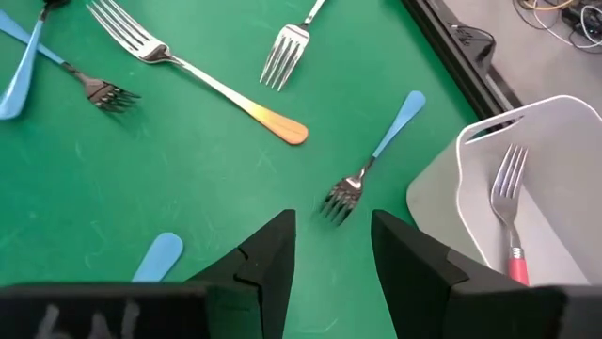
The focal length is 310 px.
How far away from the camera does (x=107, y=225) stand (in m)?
0.206

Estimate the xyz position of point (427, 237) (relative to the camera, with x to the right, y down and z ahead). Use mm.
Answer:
(33, 18, 81)

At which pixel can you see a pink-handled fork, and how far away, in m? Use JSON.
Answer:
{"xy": [510, 226], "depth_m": 0.263}

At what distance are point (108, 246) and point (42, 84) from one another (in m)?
0.142

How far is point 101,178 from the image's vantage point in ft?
0.712

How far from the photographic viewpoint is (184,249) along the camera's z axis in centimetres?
21.0

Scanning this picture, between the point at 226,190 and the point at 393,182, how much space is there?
0.141 metres

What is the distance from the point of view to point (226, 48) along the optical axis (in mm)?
286

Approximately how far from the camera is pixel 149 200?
0.716 feet

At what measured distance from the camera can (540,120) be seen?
24.6 cm

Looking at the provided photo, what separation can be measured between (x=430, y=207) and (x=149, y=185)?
0.208 m

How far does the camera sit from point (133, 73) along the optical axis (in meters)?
0.255

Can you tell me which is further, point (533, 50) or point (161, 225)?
point (533, 50)

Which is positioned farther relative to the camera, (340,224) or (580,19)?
(580,19)

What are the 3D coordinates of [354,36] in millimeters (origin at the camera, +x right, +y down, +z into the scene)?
(53, -146, 330)

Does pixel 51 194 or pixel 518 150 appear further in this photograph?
pixel 518 150

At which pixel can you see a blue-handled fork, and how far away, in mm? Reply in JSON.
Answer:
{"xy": [377, 154], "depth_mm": 270}

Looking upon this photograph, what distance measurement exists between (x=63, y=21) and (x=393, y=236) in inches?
12.88

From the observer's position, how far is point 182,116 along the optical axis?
0.818ft
